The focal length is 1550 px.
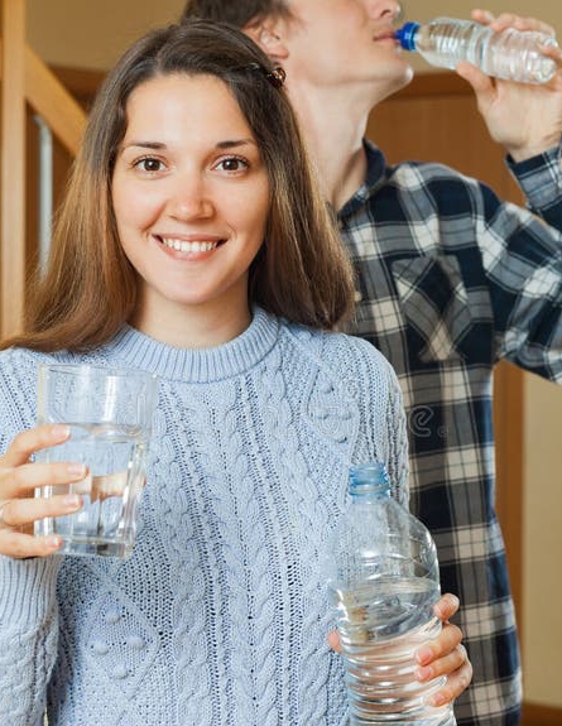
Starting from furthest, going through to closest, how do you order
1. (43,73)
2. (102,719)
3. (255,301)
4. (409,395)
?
(43,73) > (409,395) > (255,301) > (102,719)

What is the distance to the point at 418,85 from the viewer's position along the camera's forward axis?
18.9ft

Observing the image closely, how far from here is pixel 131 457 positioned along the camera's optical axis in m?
1.13

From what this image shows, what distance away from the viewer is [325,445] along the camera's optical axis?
1.39m

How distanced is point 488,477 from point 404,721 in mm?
643

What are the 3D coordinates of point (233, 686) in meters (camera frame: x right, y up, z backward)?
(-0.04, -0.27, -1.27)

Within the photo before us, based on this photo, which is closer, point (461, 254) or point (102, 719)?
point (102, 719)

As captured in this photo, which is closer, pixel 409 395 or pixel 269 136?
pixel 269 136

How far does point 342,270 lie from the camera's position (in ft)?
5.02

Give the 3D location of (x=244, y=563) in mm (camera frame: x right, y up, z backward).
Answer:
(-31, -170, -1305)

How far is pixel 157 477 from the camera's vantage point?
4.36 feet

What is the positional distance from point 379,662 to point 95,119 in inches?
21.1

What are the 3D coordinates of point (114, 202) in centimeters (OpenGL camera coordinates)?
(-15, 14, -136)

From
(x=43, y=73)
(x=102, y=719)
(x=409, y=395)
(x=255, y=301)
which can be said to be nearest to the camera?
(x=102, y=719)

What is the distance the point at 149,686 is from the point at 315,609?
155 millimetres

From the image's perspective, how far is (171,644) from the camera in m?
1.26

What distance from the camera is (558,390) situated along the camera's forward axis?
556cm

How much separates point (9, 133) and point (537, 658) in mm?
3251

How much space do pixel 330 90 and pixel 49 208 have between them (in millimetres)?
1461

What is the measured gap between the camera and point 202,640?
1271 mm

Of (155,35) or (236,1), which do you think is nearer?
(155,35)

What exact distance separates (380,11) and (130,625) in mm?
1072

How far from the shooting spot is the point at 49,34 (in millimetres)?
5578
